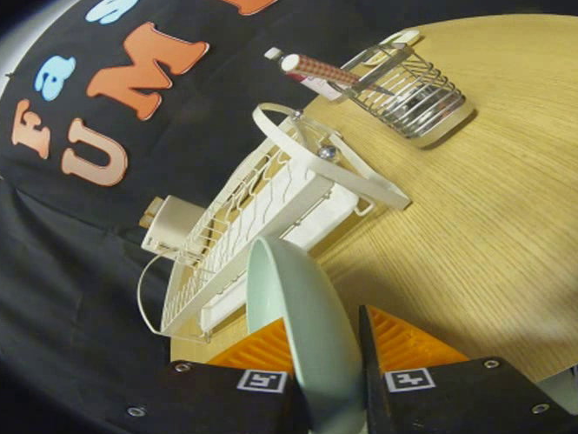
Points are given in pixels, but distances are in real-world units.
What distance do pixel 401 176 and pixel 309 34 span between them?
663mm

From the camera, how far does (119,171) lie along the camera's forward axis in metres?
0.875

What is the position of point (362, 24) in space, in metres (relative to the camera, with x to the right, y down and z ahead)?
(0.180, -0.607, 0.592)

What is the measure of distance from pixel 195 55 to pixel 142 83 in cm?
19.0

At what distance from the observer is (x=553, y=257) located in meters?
0.087

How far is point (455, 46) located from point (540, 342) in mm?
366

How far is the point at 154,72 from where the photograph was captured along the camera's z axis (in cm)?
66.3

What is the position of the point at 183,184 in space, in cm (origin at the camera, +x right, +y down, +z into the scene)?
(-36.4, -12.4, 93.0)

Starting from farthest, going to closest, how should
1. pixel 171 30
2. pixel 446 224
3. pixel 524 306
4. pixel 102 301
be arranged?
pixel 102 301, pixel 171 30, pixel 446 224, pixel 524 306

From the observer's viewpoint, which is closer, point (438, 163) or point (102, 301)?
point (438, 163)

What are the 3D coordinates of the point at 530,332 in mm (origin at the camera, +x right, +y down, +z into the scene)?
(102, 60, 80)

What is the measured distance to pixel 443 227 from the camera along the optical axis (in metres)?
0.158

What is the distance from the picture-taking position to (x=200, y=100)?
73.9cm

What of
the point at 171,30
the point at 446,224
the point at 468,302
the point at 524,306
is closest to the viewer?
the point at 524,306

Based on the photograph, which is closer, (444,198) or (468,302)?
(468,302)

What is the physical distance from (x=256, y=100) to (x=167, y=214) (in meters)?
0.435

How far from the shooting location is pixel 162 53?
626 millimetres

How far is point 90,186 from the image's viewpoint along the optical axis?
0.908 meters

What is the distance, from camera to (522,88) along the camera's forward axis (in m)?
0.135

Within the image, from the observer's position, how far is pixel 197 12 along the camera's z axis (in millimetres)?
553

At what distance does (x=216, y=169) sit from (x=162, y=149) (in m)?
0.198

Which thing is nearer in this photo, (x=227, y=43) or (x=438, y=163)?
(x=438, y=163)

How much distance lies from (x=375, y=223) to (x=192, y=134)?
0.756 m
